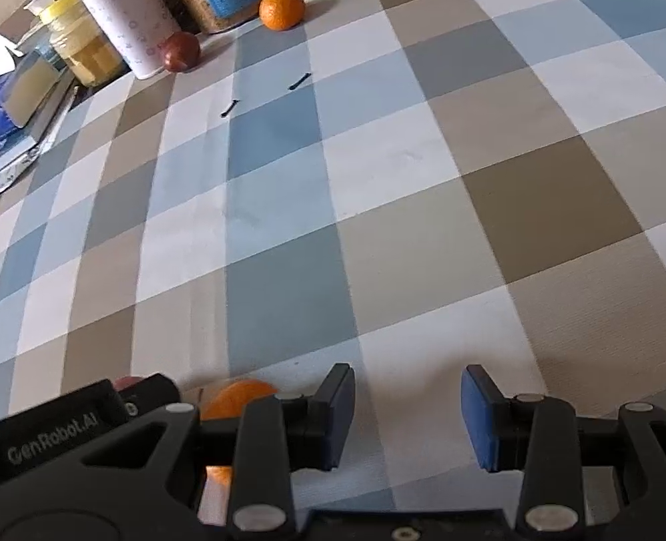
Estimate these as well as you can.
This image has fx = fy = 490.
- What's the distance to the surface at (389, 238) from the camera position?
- roughly 8.8 inches
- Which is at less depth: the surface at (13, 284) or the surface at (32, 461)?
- the surface at (32, 461)
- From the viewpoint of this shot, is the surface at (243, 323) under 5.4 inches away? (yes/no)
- no
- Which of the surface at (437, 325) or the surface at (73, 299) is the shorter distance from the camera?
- the surface at (437, 325)
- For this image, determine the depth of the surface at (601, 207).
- roughly 7.4 inches
